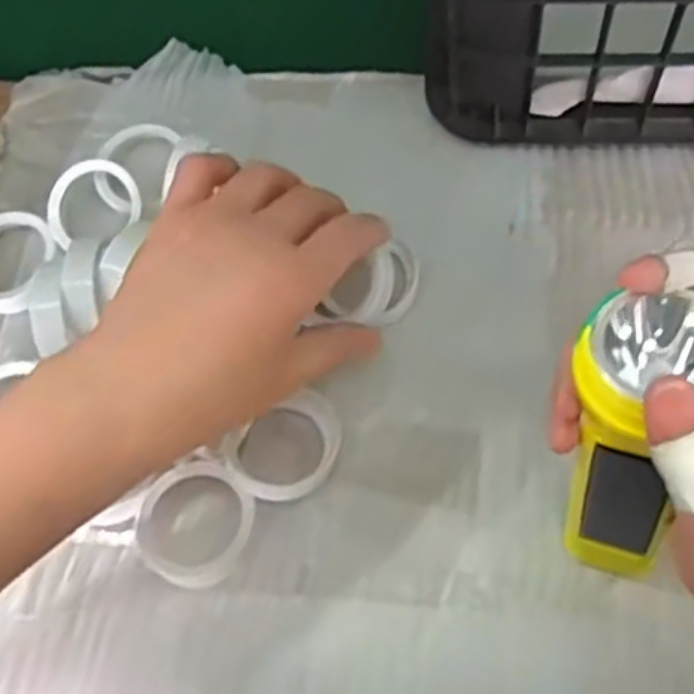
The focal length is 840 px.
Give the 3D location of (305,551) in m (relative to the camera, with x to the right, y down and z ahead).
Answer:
(-0.018, 0.092, 0.397)

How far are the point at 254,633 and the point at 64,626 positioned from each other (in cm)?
8.4

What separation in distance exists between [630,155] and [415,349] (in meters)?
0.162

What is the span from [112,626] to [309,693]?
3.64 inches

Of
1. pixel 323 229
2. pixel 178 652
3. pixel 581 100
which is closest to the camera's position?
pixel 323 229

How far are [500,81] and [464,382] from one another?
15.6 centimetres

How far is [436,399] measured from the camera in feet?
1.379

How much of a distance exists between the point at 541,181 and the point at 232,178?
0.176 metres

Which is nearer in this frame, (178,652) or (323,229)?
(323,229)

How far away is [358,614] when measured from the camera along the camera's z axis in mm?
387

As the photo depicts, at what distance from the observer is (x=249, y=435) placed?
0.426 m

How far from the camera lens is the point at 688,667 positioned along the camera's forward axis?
361mm

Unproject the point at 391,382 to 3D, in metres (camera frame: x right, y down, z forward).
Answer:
(0.023, 0.017, 0.424)

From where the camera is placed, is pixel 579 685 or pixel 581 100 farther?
pixel 581 100

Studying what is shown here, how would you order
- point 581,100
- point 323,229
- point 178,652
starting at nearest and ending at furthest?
point 323,229 → point 178,652 → point 581,100

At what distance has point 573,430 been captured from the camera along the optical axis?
0.293 m

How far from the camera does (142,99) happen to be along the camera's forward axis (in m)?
0.500

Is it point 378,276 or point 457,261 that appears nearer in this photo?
point 378,276

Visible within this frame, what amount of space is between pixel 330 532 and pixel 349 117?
9.19 inches

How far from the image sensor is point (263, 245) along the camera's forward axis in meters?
0.336

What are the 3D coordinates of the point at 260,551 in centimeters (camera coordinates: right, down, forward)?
(-3.8, 9.2, 40.0)

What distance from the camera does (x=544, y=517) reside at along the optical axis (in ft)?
1.283

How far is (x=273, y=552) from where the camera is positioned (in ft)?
1.309
